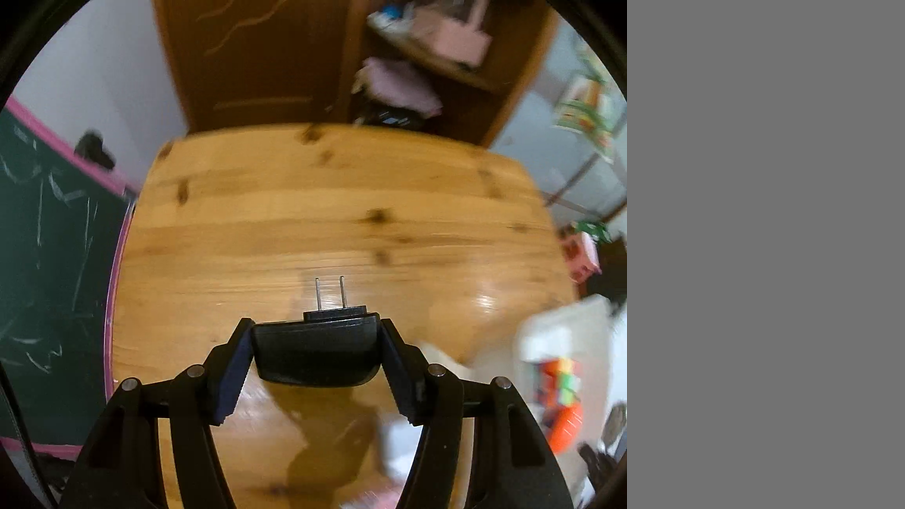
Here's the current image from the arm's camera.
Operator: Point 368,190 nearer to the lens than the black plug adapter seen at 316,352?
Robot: no
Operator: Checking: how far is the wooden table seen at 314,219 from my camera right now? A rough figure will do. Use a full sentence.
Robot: Along the camera's viewing axis, the wooden table seen at 314,219 is 24 cm out.
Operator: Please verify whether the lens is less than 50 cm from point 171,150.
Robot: yes
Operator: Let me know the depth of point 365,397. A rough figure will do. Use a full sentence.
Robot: Looking through the camera, point 365,397 is about 18 cm away.
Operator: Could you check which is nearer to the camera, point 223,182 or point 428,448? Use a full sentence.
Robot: From the camera's viewpoint, the closer of point 223,182 and point 428,448 is point 428,448.
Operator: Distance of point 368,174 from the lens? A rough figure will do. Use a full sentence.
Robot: In this image, the depth of point 368,174 is roughly 27 cm.
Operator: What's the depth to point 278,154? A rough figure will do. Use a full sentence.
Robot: Point 278,154 appears at a camera distance of 27 cm.
